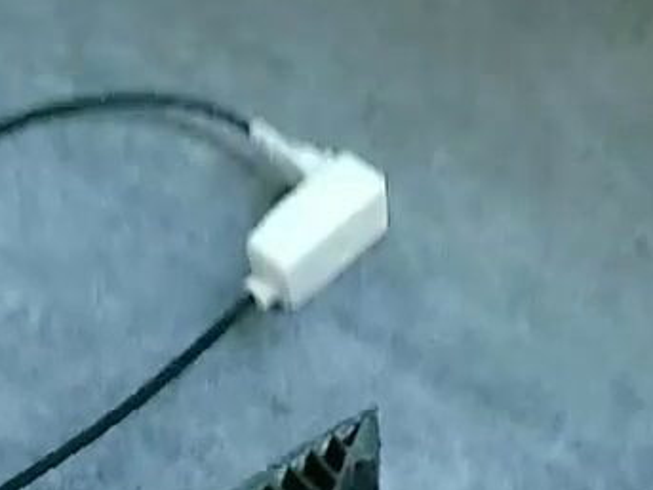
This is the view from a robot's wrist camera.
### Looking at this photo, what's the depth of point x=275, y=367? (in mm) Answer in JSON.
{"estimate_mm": 285}

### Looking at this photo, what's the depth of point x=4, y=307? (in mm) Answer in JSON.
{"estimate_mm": 306}

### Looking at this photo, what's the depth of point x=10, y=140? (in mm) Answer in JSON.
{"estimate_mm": 353}

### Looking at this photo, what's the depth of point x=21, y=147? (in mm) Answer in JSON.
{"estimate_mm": 350}

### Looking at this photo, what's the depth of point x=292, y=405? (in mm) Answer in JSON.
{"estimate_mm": 276}

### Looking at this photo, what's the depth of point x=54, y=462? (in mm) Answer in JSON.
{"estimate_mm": 265}

